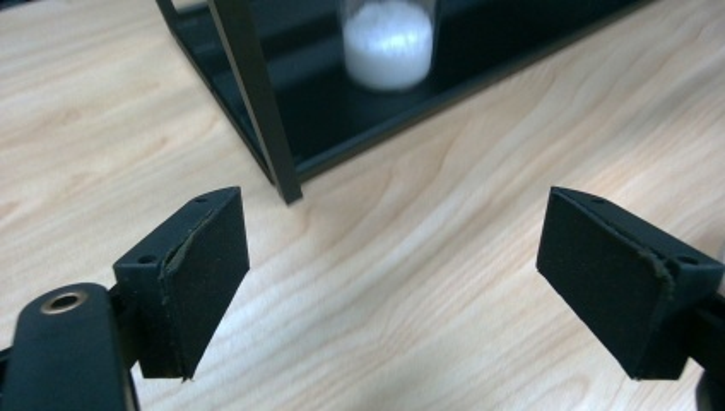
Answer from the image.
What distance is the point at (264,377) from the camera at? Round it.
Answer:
0.14 m
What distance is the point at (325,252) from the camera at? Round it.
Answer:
0.17 m
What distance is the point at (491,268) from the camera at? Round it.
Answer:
0.16 m
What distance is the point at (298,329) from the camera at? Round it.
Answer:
0.15 m
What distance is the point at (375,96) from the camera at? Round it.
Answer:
0.23 m
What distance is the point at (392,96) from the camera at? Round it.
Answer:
0.23 m
